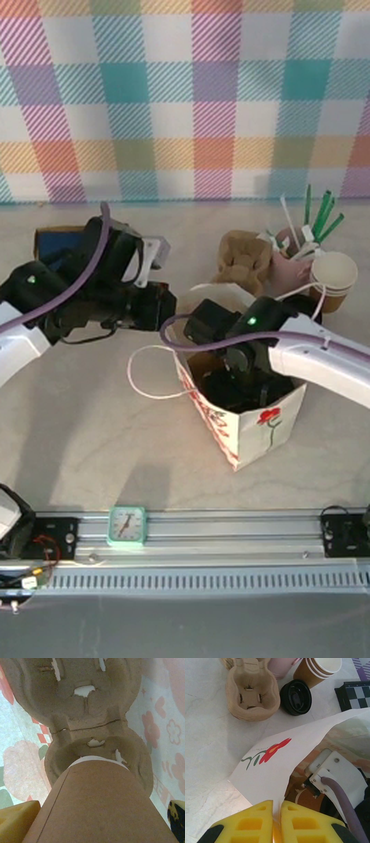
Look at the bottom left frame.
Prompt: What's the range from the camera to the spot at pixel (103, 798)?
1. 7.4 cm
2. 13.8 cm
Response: 1

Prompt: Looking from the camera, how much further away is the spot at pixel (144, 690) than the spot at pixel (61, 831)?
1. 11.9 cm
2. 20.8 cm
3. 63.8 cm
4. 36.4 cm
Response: 1

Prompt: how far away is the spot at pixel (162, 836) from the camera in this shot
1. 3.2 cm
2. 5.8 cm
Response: 2

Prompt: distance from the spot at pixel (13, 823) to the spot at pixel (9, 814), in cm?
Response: 0.8 cm

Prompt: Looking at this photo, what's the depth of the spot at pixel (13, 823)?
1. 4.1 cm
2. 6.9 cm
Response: 2

